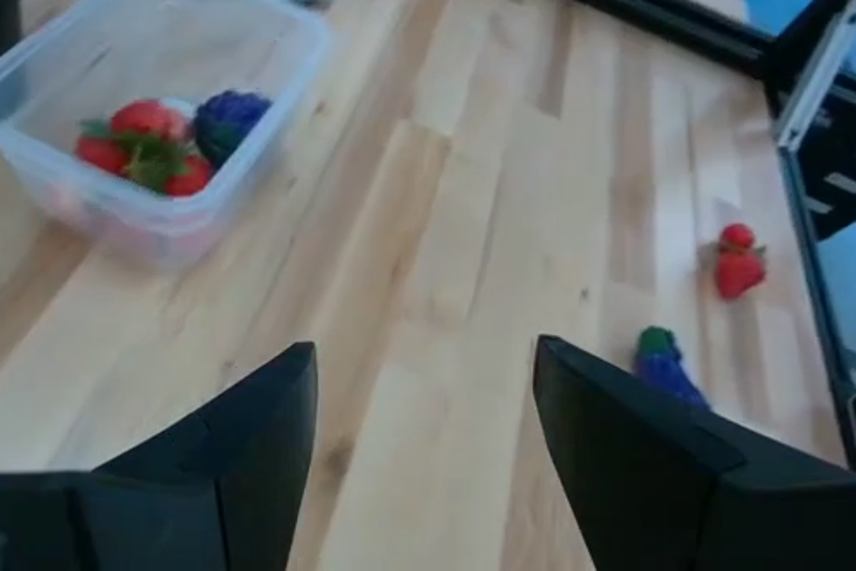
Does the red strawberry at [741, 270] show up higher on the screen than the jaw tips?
yes
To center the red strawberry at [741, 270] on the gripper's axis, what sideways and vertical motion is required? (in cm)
26.5 centimetres right and 8.8 centimetres down
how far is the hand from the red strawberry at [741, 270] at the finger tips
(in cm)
40.3 centimetres
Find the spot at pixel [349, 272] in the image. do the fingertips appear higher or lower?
lower
